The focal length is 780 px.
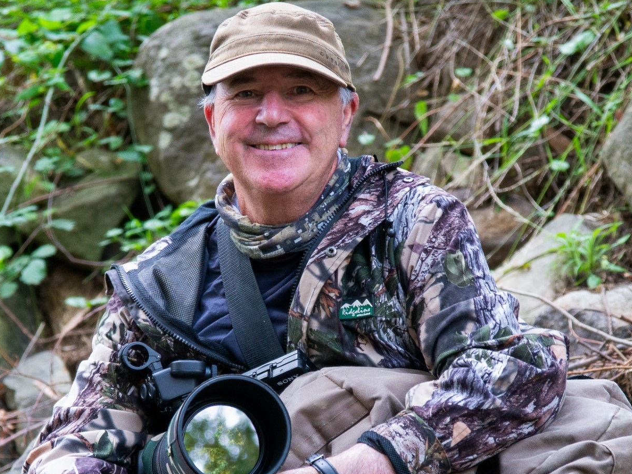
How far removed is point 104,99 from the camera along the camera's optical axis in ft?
16.0

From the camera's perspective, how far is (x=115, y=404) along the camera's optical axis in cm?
206

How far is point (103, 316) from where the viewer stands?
2195 millimetres

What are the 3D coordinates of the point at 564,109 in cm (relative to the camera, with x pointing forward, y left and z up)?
(402, -128, 65)

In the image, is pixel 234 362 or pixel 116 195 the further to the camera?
pixel 116 195

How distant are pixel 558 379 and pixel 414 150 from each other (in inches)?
97.4

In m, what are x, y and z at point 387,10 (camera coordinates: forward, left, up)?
(4.69, -0.43, 1.35)

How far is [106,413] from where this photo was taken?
2.02 metres

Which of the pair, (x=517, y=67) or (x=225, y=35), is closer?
(x=225, y=35)

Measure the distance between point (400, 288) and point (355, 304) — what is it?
0.40 ft

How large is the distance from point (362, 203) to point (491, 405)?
25.9 inches

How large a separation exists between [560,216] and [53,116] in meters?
3.15

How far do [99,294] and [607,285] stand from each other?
9.13 ft

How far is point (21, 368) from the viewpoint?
4.22 metres

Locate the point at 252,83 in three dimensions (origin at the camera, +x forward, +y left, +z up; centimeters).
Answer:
(210, 17, 41)

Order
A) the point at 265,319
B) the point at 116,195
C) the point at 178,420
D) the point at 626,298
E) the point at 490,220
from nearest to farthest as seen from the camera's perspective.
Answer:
1. the point at 178,420
2. the point at 265,319
3. the point at 626,298
4. the point at 490,220
5. the point at 116,195

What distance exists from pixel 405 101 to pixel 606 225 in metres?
1.51

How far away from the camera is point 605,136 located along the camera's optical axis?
3694mm

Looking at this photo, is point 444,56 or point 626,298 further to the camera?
point 444,56

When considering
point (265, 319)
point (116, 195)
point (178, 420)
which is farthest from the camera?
point (116, 195)

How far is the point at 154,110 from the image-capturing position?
4.57 meters

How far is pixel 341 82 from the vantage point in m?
2.08

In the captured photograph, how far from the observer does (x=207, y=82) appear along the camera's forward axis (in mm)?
2123
